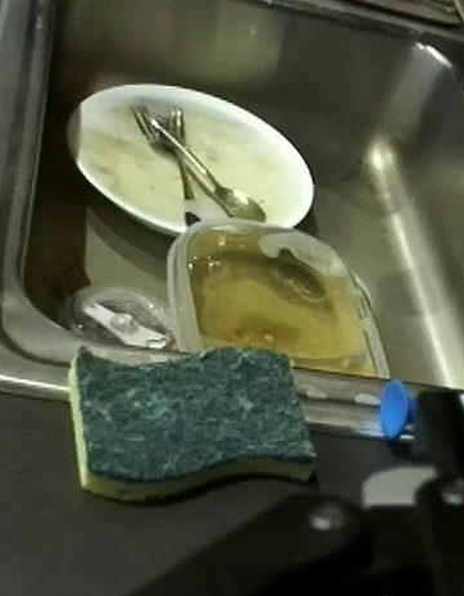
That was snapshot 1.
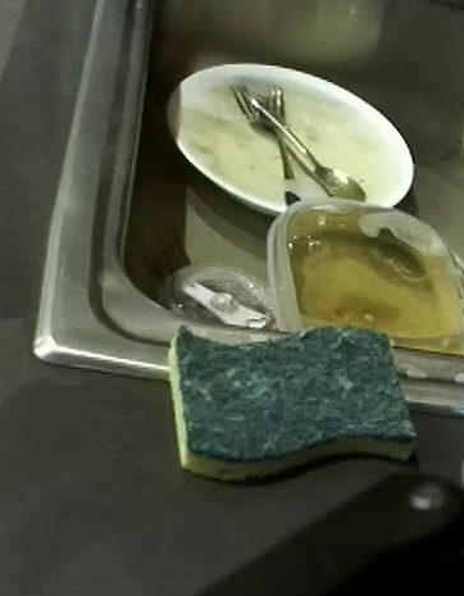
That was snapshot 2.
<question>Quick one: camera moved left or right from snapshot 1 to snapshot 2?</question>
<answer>Left</answer>
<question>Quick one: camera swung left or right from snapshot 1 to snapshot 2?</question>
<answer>Left</answer>
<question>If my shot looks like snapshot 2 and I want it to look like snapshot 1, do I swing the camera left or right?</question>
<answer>Right</answer>
